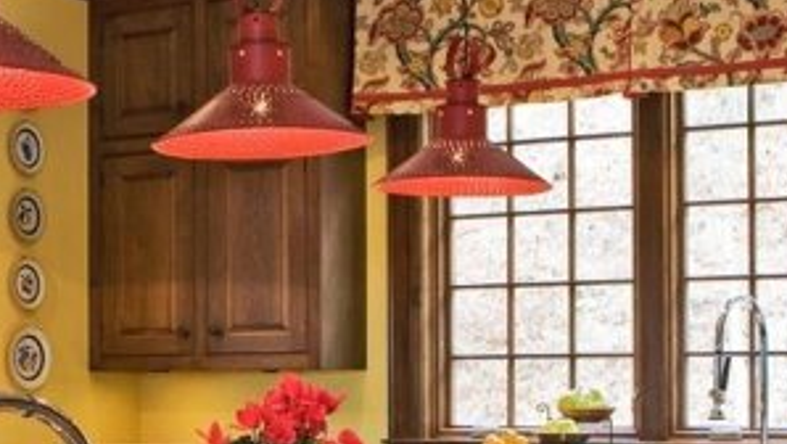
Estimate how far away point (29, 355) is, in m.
6.422
